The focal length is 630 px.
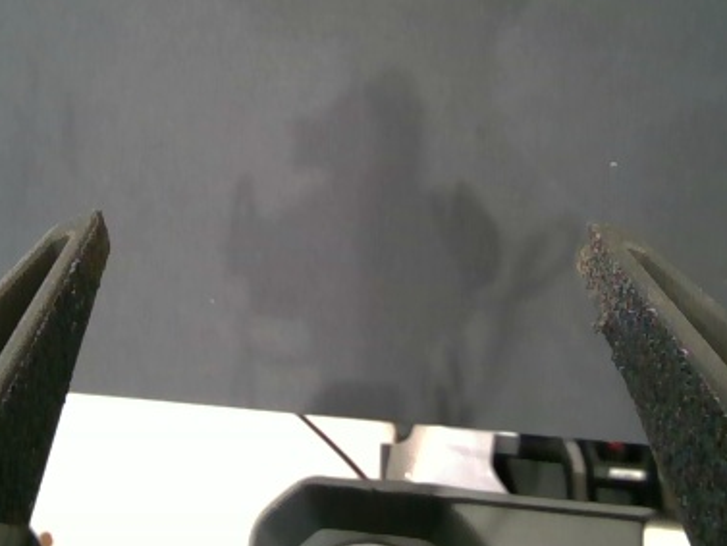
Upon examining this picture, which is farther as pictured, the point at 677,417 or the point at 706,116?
the point at 706,116

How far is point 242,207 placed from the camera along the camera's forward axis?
0.996 ft

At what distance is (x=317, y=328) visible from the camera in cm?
32.1

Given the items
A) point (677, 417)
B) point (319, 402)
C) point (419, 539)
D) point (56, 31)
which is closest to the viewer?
point (677, 417)

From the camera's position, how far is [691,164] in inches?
11.69

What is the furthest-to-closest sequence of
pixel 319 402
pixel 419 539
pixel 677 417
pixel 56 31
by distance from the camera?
pixel 419 539, pixel 319 402, pixel 56 31, pixel 677 417

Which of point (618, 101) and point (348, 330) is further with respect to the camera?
point (348, 330)

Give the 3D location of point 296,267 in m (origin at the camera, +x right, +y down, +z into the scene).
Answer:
(-0.035, -0.003, 0.312)

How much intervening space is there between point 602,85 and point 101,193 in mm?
241

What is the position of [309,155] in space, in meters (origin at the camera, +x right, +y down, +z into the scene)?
(-0.026, -0.056, 0.296)

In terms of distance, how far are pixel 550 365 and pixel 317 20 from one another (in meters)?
0.201

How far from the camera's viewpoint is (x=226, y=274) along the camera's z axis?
12.34 inches

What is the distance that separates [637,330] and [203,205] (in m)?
0.233

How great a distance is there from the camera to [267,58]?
0.283 metres

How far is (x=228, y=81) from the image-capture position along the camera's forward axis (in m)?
0.286

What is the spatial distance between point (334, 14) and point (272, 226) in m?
0.103

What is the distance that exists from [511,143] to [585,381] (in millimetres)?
125

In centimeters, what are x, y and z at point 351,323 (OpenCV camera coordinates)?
(-0.7, 2.5, 32.0)

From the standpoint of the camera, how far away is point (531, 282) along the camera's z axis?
0.313m

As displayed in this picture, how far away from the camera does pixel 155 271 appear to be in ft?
1.026

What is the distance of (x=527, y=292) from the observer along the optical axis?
0.314 m

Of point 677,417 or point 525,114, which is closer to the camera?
point 677,417

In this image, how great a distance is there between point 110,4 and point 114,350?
175 mm
